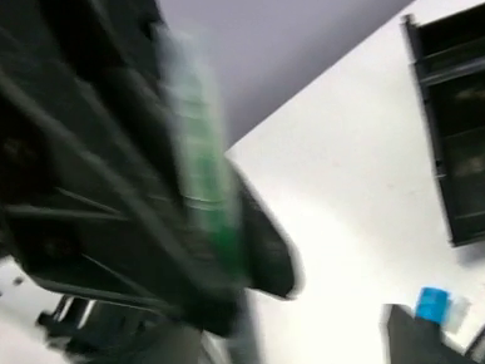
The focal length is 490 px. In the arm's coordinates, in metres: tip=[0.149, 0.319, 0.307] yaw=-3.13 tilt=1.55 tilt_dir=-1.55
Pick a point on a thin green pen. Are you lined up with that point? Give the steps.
Thin green pen: pixel (196, 123)
Spot straight below the gripper: (292, 315)
Offset right in the picture: about 0.013 m (measured parallel to the ground, though from here the point appears left of the landing spot)
Offset up in the picture: about 0.000 m
Picture right, in the arm's axes = (cos(yaw), sin(yaw)) = (cos(-3.13), sin(-3.13)) = (-1.000, -0.012)
Picture up, in the arm's axes = (-sin(yaw), cos(yaw)) = (0.012, -1.000)
Move = offset right * picture right + offset up * picture up = 0.013 * (-1.000, -0.012) + 0.000 * (0.012, -1.000) = (-0.013, 0.000) m
New position = tip + move = (0.149, 0.319) + (-0.013, 0.000) = (0.136, 0.319) m
Distance to move = sqrt((-0.013)^2 + 0.000^2) = 0.013 m
Lined up (within 0.02 m)? 0.013 < 0.02, so yes
